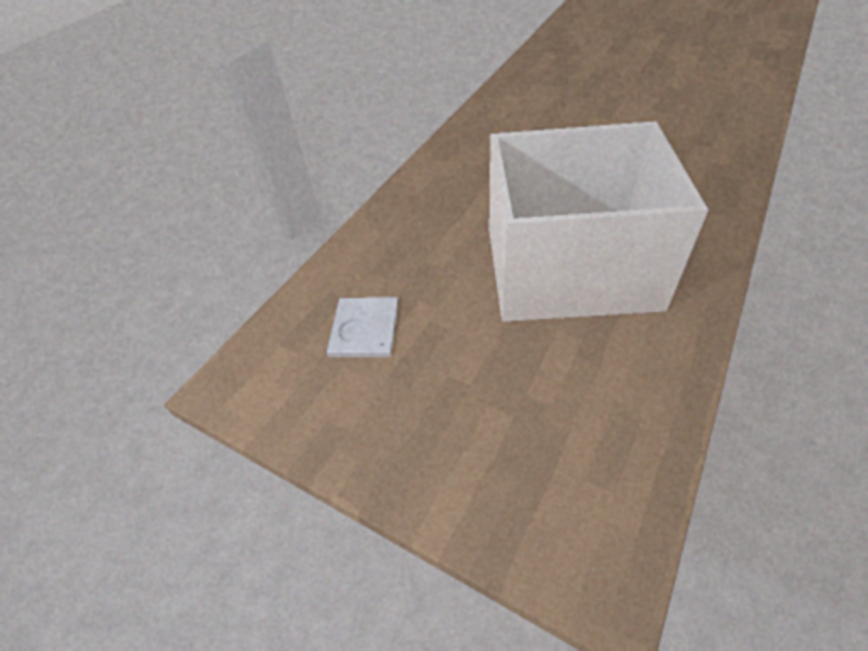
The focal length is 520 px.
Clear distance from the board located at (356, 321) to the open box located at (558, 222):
13.3 cm
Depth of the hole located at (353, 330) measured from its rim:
0.6 cm
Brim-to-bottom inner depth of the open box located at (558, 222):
14.8 cm
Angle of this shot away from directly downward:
40 deg
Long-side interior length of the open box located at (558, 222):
19.0 cm
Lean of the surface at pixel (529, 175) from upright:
0 deg
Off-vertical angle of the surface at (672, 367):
90 deg
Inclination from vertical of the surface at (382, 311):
90 deg
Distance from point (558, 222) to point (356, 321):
28.4 cm
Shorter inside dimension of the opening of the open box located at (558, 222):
16.2 cm
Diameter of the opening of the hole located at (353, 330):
3.9 cm
